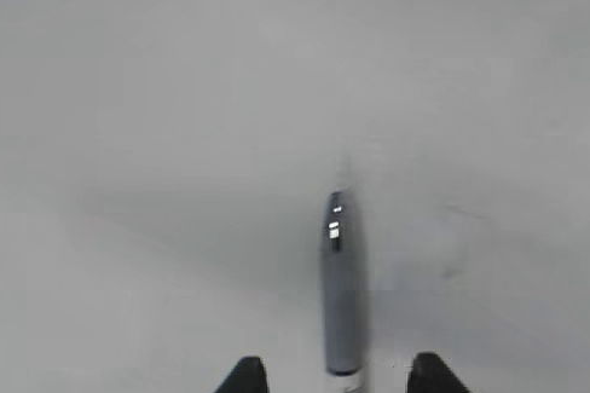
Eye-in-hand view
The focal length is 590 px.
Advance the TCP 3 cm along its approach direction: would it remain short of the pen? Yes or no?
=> Yes.
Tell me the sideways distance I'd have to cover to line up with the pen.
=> 0.4 cm right.
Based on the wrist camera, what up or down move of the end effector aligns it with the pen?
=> 4.4 cm down.
